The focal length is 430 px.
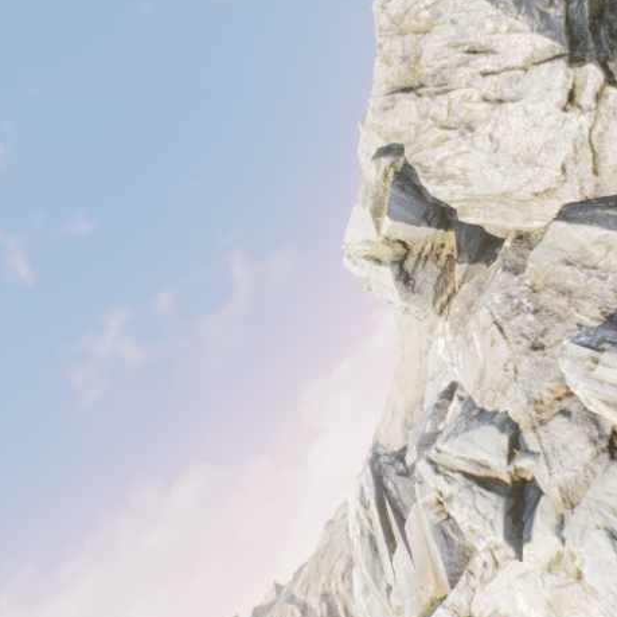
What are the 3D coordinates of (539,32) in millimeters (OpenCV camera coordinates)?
(8199, -9773, 15035)

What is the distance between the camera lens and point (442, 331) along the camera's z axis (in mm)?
24131

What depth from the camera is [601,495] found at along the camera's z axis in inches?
509

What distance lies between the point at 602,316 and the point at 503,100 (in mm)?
8899

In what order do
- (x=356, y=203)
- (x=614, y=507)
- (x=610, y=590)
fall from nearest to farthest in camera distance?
1. (x=610, y=590)
2. (x=614, y=507)
3. (x=356, y=203)

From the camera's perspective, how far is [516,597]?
1475 cm

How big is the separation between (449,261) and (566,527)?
1331 cm

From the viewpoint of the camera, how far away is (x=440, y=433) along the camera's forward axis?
21.8 metres

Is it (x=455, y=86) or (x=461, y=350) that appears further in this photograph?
(x=461, y=350)

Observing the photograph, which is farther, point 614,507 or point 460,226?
point 460,226

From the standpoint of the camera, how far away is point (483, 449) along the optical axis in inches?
669

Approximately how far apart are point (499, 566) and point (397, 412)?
4288 cm

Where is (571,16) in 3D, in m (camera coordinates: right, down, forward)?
(9.25, -10.24, 14.89)

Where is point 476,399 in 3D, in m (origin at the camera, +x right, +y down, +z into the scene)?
(7.57, 4.04, 19.66)

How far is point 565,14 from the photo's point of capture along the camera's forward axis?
587 inches

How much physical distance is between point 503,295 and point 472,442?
6.43m

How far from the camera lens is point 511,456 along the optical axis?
16078mm

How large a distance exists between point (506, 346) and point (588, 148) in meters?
7.90

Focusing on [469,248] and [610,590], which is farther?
[469,248]

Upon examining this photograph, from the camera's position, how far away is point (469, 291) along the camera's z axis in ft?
73.0

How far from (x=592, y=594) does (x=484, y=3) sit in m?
19.7

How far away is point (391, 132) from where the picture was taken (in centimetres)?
2274

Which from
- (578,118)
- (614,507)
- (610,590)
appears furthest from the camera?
(578,118)
